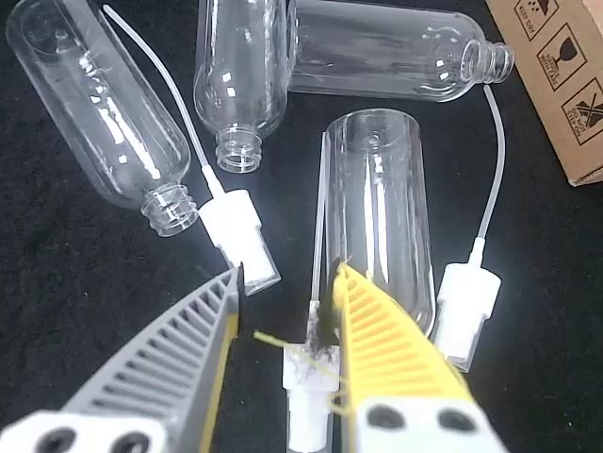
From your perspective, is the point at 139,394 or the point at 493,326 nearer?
the point at 139,394

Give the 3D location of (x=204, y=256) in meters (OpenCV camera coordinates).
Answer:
(-0.051, 0.014, 0.224)

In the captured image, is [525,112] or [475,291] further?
[525,112]

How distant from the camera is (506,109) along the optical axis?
0.268 metres

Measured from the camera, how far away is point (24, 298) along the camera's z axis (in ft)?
0.713

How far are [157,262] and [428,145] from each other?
169mm

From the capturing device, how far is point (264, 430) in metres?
0.187

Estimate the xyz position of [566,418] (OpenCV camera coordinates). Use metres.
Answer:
(0.117, 0.083, 0.187)

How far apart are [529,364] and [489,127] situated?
13.9 centimetres

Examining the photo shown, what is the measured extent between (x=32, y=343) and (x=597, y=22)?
1.045ft

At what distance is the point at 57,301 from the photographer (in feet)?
0.710

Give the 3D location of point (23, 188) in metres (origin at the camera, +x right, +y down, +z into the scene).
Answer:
(-0.162, -0.024, 0.247)

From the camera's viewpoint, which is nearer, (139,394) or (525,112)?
(139,394)

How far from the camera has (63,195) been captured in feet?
0.806

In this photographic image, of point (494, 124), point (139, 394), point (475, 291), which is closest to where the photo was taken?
point (139, 394)

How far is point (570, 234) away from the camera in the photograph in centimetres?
22.9

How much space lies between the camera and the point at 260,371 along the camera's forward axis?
199 millimetres

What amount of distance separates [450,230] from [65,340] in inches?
7.98

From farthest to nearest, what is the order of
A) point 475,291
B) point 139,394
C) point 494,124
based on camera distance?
point 494,124 > point 475,291 > point 139,394

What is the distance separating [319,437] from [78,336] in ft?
0.410

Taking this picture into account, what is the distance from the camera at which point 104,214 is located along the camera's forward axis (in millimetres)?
240

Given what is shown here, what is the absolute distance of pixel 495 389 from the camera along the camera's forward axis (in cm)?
19.2
